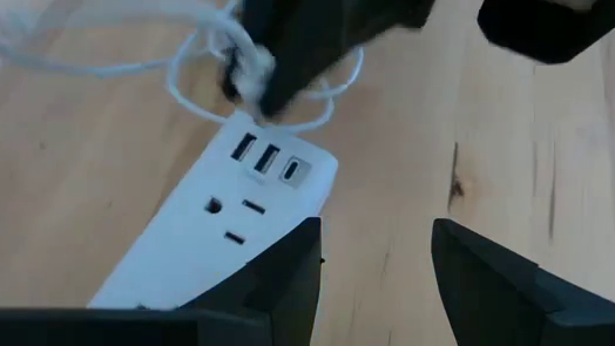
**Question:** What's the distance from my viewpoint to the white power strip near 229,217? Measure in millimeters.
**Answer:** roughly 142 mm

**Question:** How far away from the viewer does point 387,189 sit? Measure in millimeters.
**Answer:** roughly 195 mm

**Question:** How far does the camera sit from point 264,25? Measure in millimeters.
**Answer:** roughly 113 mm

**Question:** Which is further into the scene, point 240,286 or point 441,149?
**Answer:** point 441,149

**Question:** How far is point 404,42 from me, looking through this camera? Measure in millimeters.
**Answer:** roughly 237 mm

